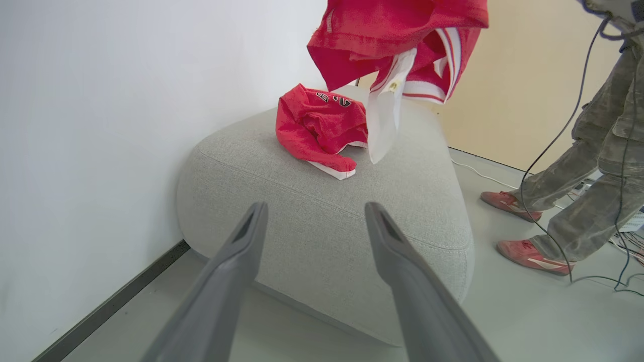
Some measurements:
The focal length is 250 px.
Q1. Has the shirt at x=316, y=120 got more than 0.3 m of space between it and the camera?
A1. Yes.

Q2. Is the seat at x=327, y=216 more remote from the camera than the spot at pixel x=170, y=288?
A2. No.

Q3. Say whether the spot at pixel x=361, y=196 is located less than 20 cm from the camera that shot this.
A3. No.

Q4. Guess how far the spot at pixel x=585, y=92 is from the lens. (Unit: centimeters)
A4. About 148.0 cm.

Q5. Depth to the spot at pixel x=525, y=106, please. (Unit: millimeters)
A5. About 1631 mm.

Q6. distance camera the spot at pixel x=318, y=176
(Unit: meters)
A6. About 0.407 m.

